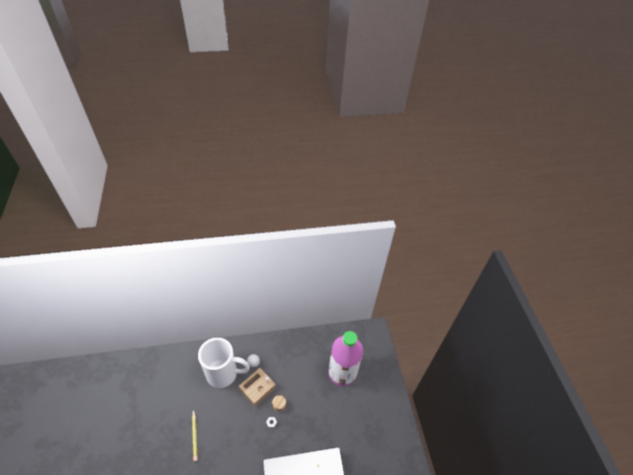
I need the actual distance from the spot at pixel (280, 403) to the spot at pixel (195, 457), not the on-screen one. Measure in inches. 8.4
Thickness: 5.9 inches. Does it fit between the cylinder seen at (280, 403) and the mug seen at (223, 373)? No.
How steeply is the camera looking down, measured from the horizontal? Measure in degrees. 50
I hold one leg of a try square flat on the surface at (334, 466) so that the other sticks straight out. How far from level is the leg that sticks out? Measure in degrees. 90
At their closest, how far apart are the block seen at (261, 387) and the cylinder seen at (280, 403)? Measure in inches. 0.9
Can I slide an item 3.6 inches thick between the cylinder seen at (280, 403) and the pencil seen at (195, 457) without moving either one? Yes.
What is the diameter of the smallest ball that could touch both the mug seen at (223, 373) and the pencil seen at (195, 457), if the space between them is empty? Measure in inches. 2.8
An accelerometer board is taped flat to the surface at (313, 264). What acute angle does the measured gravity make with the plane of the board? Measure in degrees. 0
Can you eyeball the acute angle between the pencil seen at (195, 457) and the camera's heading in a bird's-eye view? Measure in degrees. 15
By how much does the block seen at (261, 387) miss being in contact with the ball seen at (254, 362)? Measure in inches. 0.5
